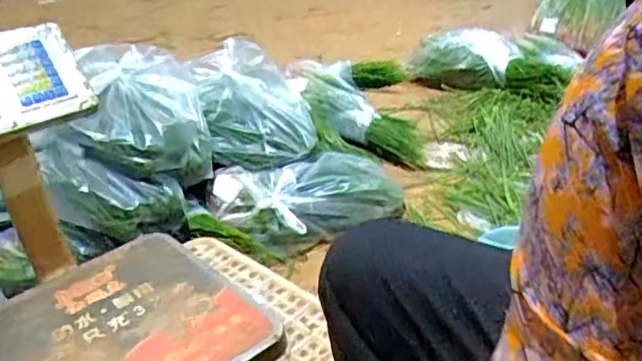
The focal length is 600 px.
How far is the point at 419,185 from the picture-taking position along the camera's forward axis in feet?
4.808

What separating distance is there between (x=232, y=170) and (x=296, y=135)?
19.5 centimetres

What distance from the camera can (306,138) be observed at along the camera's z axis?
4.720 feet

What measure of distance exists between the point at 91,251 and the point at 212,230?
0.228 m

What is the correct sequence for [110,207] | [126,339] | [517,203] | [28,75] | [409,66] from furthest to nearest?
[409,66]
[517,203]
[110,207]
[28,75]
[126,339]

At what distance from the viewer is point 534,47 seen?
207.2 centimetres

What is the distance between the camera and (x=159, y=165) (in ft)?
3.676

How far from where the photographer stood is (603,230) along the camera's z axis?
0.789ft

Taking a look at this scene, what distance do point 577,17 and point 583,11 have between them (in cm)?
2.7

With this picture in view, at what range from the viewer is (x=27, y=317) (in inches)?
29.97

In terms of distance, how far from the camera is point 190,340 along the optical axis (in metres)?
0.698

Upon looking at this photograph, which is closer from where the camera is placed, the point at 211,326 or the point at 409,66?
the point at 211,326

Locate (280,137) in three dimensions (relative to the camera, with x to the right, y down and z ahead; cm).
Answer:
(-9.1, -9.8, 135.5)

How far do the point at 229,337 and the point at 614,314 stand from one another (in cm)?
52.1

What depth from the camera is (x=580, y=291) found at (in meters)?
0.253

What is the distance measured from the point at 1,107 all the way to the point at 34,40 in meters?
0.107

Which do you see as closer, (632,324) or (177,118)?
(632,324)

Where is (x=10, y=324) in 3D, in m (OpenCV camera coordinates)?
(-0.390, 0.181, 0.748)

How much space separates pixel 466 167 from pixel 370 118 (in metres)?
0.291

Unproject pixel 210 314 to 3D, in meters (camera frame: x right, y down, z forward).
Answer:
(-0.136, 0.166, 0.734)

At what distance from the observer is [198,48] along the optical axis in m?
2.840

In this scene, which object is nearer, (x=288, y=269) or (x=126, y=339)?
(x=126, y=339)

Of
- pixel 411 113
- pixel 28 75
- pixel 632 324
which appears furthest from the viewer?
pixel 411 113
